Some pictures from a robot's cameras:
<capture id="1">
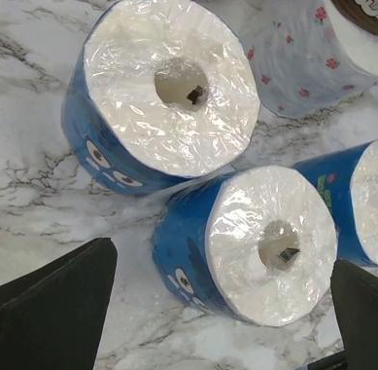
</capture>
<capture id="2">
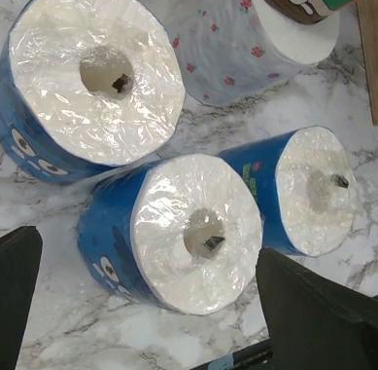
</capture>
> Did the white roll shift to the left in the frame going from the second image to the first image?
No
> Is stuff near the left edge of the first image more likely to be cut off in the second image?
Yes
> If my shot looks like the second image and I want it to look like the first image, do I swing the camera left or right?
Left
